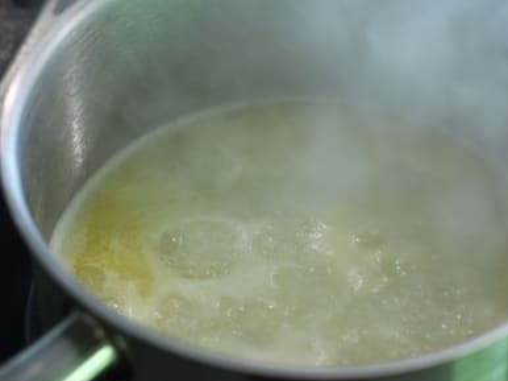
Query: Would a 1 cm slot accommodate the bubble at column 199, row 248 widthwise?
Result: No
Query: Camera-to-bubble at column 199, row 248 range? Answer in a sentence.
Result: From the viewpoint of this photo, the bubble at column 199, row 248 is 47 cm away.
